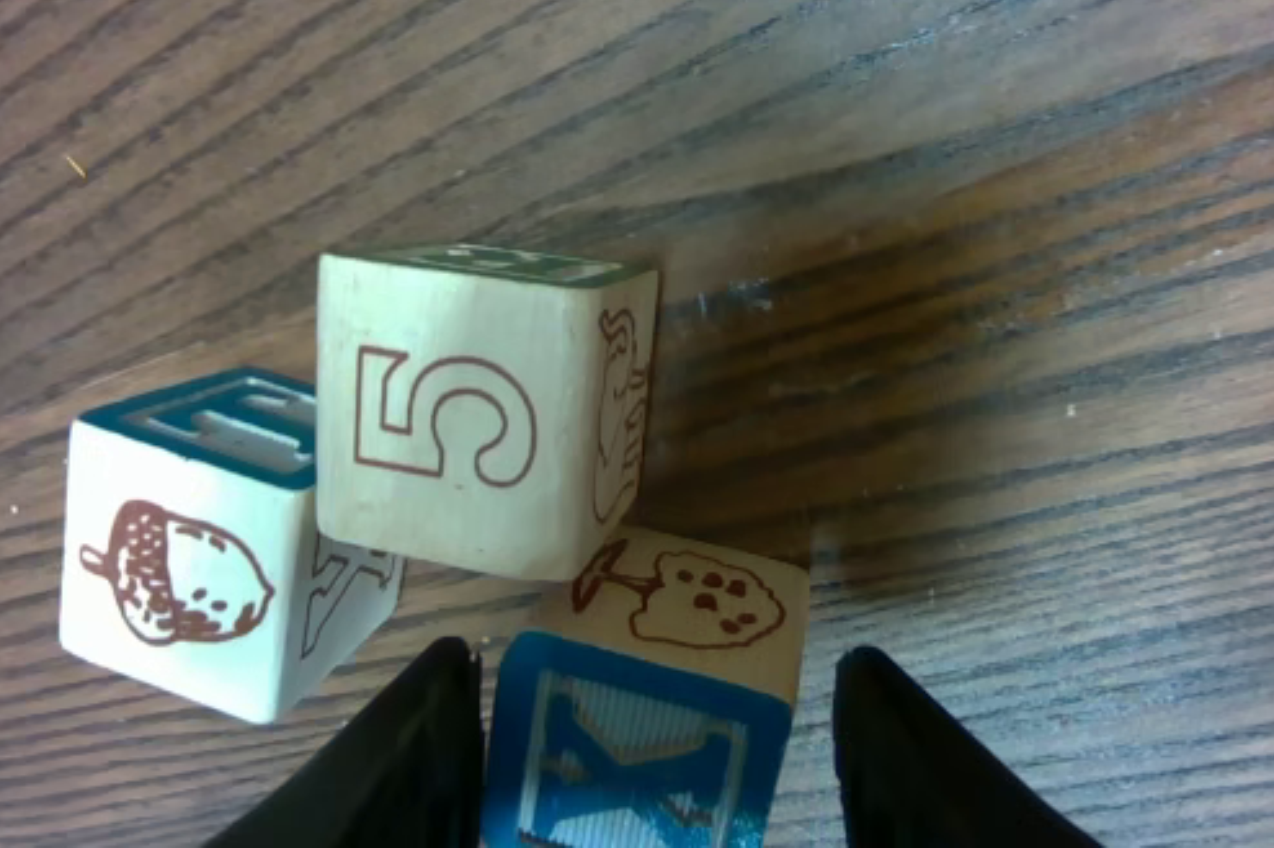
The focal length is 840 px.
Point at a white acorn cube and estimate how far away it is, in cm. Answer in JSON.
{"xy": [225, 604], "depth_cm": 9.4}
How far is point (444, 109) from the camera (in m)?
0.108
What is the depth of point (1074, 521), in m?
0.104
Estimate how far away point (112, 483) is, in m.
0.093
